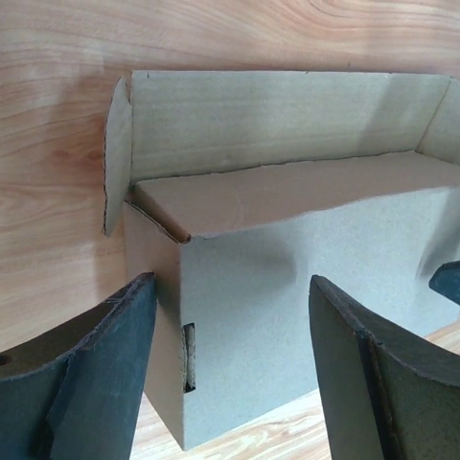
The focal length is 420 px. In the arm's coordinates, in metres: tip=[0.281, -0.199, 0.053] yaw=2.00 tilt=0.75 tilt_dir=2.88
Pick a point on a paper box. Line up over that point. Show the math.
Paper box: at (288, 176)
Where the gripper would land: (231, 282)
Error right in the image ≈ 0.044 m
Error up in the image ≈ 0.029 m
Image right, in the arm's axes = (cos(yaw), sin(yaw)) = (cos(2.00), sin(2.00)) = (-0.416, 0.909)
Image up, in the arm's axes = (-sin(yaw), cos(yaw)) = (-0.909, -0.416)
Move = error right · image right + error up · image up = 0.044 · (-0.416, 0.909) + 0.029 · (-0.909, -0.416) = (-0.045, 0.028) m
Target = tip + move = (0.281, -0.199) + (-0.045, 0.028) = (0.236, -0.171) m
Length of the move = √((-0.045)² + 0.028²) = 0.053 m
Lined up to begin with (within 0.02 m)? 0.053 ≥ 0.02, so no
